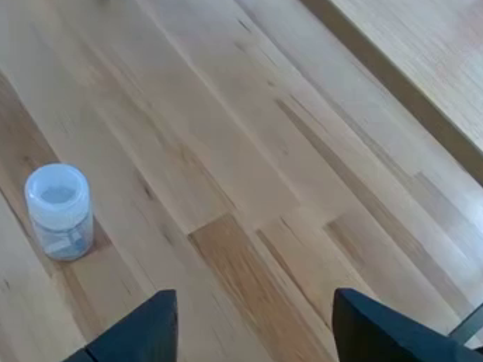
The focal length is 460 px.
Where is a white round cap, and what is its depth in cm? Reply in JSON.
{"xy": [56, 181], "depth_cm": 23.9}
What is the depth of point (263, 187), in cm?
33.7
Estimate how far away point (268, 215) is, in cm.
32.7
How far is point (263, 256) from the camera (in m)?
0.31
